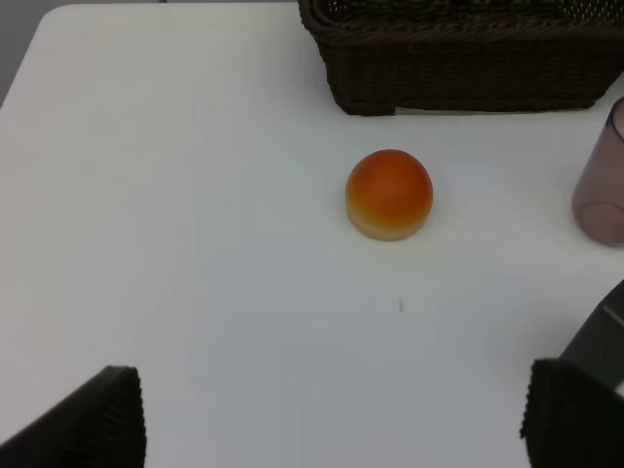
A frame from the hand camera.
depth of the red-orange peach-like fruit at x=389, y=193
42 cm
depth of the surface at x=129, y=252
44 cm
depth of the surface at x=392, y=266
44 cm
